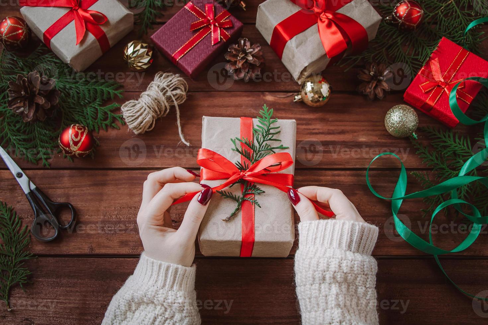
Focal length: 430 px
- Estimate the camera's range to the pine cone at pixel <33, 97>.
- Somewhere near 660 millimetres.
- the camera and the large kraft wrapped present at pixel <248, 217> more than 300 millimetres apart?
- Yes.
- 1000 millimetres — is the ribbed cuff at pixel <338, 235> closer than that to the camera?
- Yes.
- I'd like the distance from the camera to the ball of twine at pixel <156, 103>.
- That's 671 millimetres.
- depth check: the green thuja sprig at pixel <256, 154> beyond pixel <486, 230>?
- No.
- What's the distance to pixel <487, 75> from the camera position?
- Approximately 691 millimetres.
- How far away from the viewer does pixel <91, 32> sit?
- I'd say 668 millimetres.
